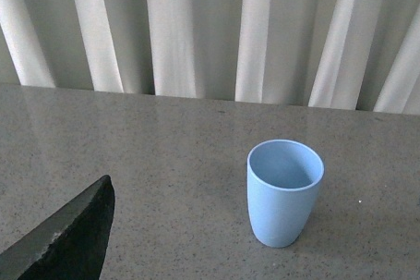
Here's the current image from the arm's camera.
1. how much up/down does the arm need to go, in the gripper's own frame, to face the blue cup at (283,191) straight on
0.170 m down
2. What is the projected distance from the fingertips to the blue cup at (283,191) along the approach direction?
0.186 m
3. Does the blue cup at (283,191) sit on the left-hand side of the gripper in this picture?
no
